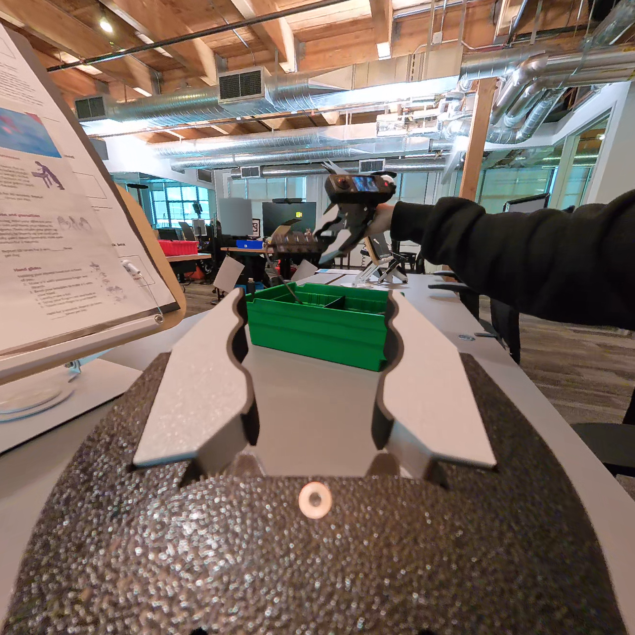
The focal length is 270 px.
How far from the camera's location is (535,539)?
0.048m

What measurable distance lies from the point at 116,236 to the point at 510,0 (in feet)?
13.488

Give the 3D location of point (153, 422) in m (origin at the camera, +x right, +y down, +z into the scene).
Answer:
(-0.042, 0.027, 0.068)

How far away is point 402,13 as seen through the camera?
9.947 ft

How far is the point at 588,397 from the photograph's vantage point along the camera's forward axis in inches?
68.24

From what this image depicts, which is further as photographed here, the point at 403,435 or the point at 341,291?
the point at 341,291

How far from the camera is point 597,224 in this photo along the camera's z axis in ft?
1.054

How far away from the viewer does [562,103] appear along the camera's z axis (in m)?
3.678

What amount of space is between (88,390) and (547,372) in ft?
8.896

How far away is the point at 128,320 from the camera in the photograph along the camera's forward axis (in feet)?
1.097

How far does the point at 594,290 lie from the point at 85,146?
0.703 meters

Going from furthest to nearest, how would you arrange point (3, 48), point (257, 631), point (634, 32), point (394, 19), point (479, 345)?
point (394, 19) → point (634, 32) → point (479, 345) → point (3, 48) → point (257, 631)

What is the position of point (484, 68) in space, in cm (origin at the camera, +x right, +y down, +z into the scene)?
(174.5, -260.3, 278.6)

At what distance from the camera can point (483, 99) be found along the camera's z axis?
3.171 meters

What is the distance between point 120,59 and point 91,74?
1.136 metres

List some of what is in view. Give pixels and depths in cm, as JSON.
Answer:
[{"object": "slanted document stand", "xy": [69, 240], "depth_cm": 31.6}, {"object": "green bin", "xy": [316, 330], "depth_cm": 46.9}]

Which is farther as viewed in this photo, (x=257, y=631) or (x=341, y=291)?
(x=341, y=291)

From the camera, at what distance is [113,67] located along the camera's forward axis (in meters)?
3.775
